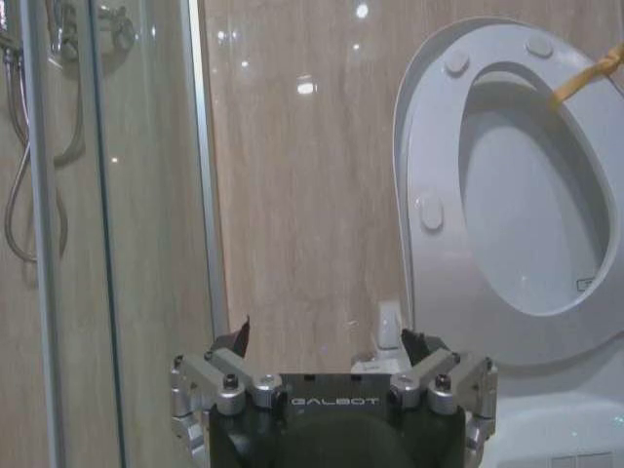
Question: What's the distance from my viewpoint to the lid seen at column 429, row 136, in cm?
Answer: 50.0

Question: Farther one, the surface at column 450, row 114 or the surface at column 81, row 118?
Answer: surface at column 450, row 114

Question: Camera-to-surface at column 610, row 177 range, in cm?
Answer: 45.0

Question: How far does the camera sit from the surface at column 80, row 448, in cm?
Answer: 36.9

